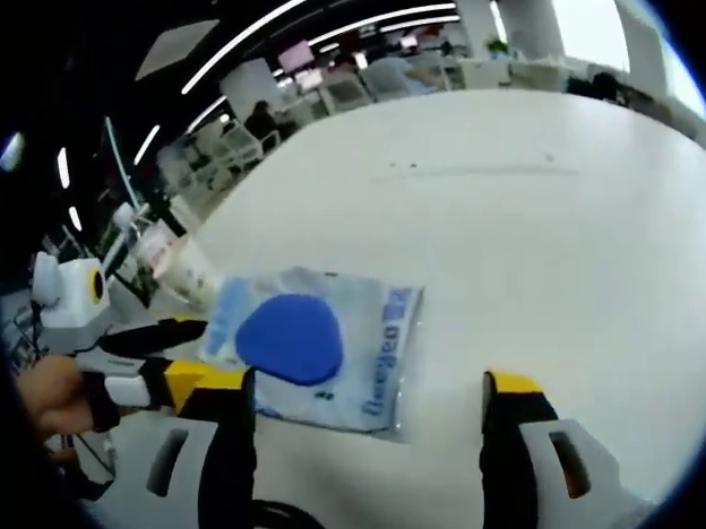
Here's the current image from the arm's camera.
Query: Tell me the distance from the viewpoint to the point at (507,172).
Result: about 231 mm
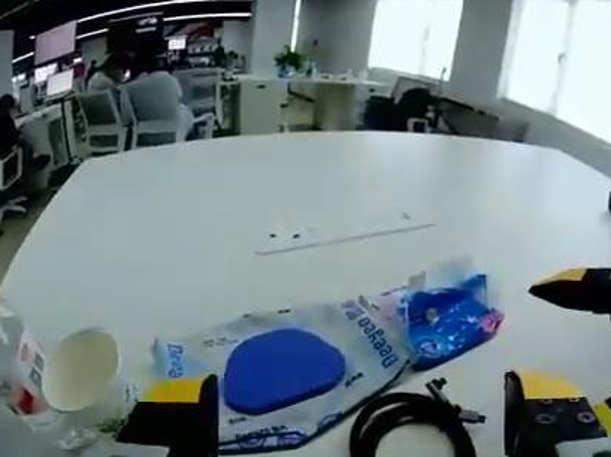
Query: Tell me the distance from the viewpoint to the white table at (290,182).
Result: about 624 mm
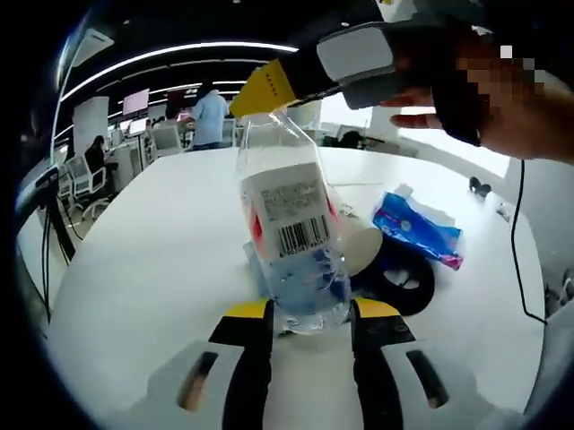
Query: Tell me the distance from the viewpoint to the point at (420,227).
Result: about 222 mm
